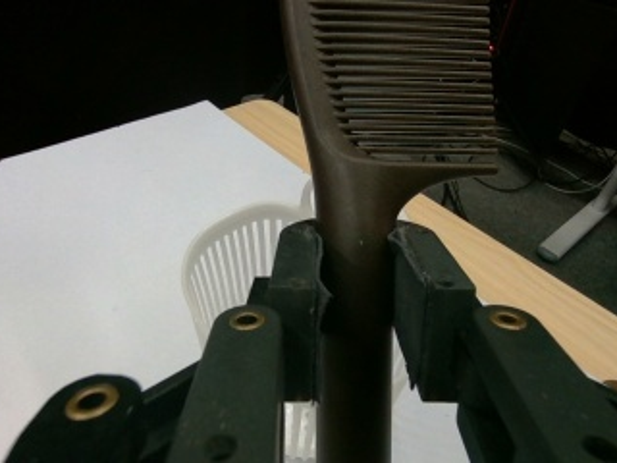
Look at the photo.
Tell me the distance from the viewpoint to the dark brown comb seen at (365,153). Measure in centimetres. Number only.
8.2
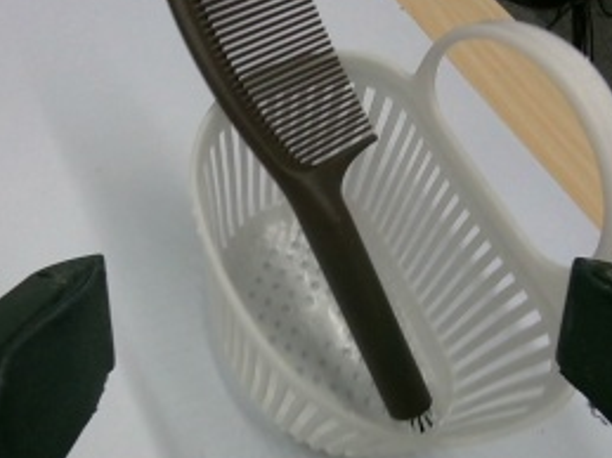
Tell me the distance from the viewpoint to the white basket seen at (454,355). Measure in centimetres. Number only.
21.4
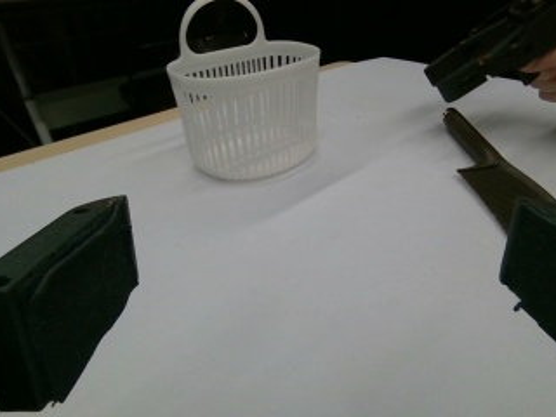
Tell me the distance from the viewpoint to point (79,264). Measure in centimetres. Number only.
7.1
